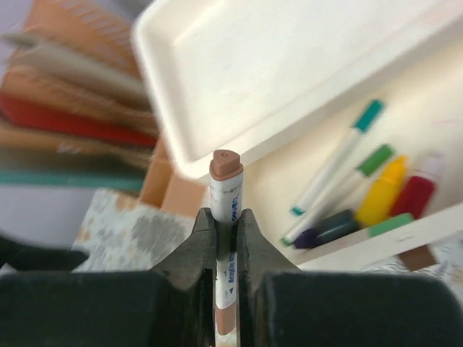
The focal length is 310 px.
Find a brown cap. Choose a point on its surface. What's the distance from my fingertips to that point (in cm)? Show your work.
Where the fingertips would meet: pixel (227, 215), depth ≈ 14.9 cm
Brown cap: pixel (225, 165), depth ≈ 10.9 cm
Forward = object depth − fingertip depth = 10.9 − 14.9 = -4.0 cm
Right of the fingertips ≈ -0.1 cm
Down from the fingertips ≈ -2.2 cm
Distance = √(forward² + right² + down²) = √((-4.0)² + (-0.1)² + (-2.2)²) = 4.6 cm
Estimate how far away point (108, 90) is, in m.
0.559
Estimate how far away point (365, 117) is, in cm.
27.0
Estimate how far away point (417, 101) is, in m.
0.255
